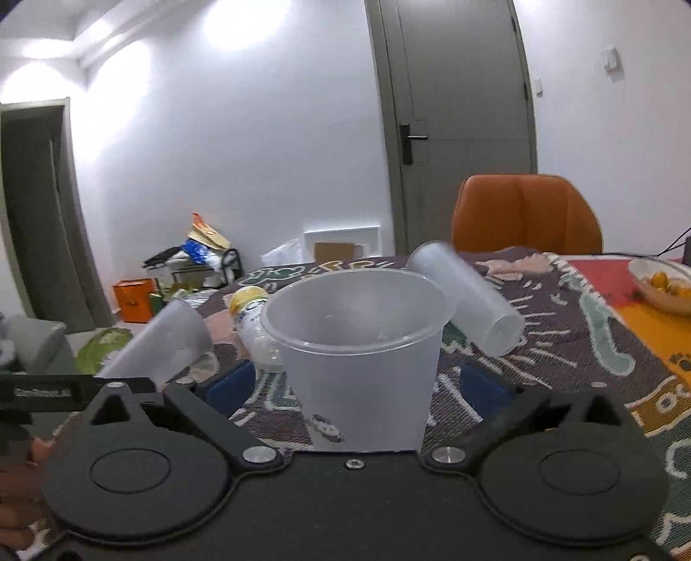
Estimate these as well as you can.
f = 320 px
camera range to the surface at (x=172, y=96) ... 158 centimetres
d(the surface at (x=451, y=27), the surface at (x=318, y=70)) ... 80 centimetres
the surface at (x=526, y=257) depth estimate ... 55 centimetres
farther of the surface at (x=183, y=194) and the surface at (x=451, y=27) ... the surface at (x=183, y=194)
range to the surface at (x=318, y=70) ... 149 centimetres
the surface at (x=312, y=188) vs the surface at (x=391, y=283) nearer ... the surface at (x=391, y=283)
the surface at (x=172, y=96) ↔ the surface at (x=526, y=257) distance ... 218 centimetres
